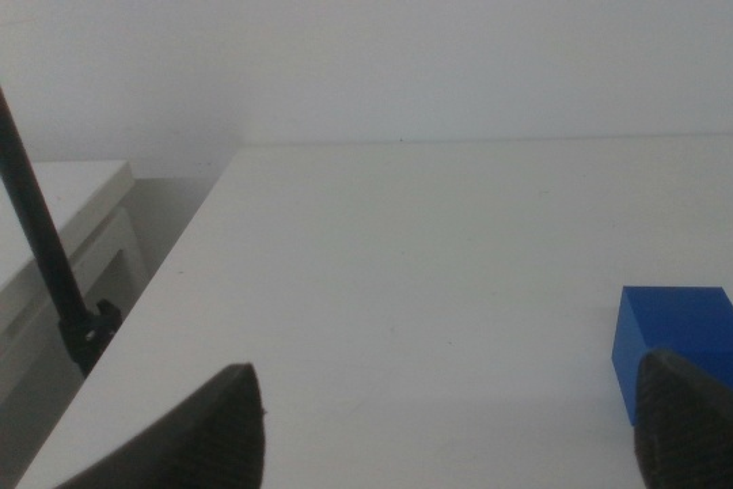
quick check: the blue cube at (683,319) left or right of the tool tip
Hmm, right.
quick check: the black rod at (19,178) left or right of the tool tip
Hmm, left.
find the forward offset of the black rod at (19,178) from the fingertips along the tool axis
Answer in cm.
29.1 cm from the fingertips.
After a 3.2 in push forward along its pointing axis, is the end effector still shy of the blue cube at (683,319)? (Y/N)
Y
